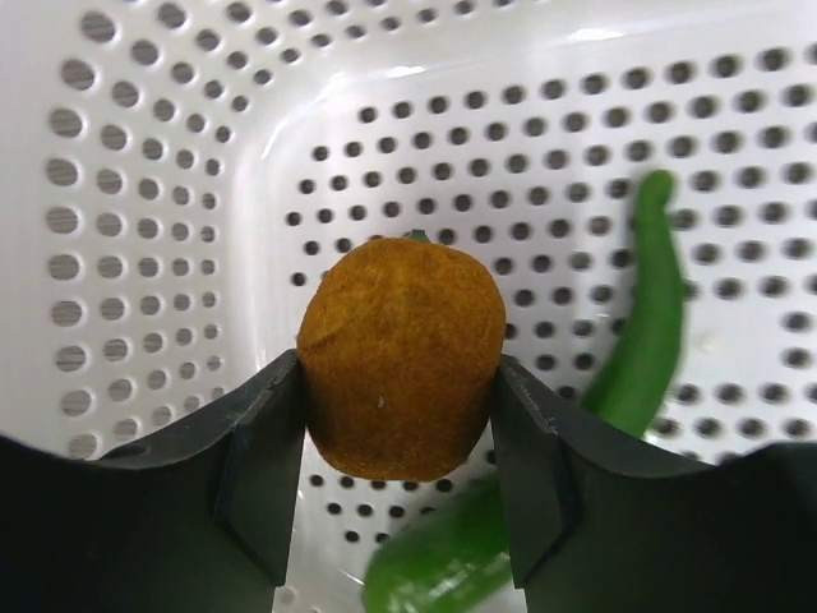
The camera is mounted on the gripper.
(1) Quick check: width of the orange fruit, in m? Number only.
Solution: 0.050
(2) Compute the norm of the vector from the white perforated basket at (x=192, y=192) to the orange fruit at (x=401, y=359). In m, please. Number only.
Solution: 0.094
